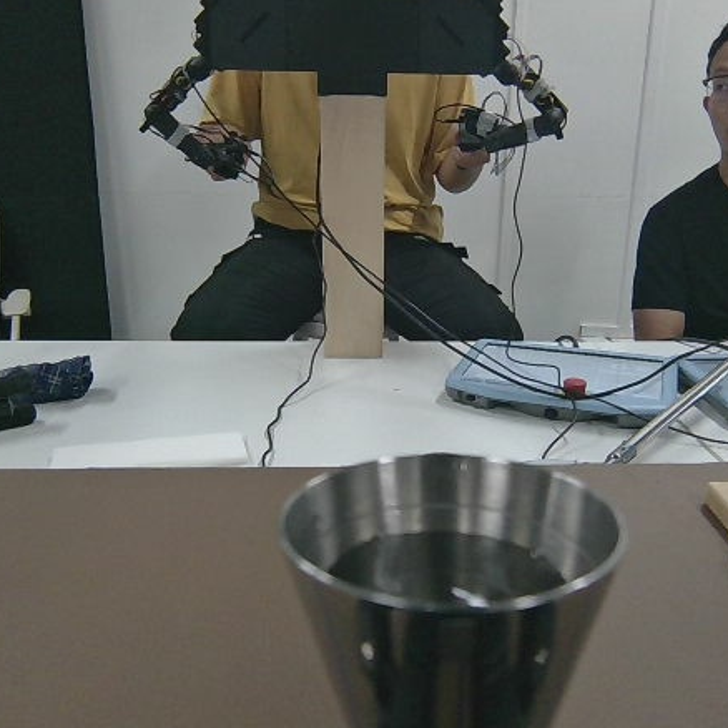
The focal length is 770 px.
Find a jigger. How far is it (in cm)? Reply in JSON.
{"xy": [452, 572], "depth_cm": 13.2}
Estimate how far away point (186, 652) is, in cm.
41.3
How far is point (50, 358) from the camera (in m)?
1.190
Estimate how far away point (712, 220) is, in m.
1.491
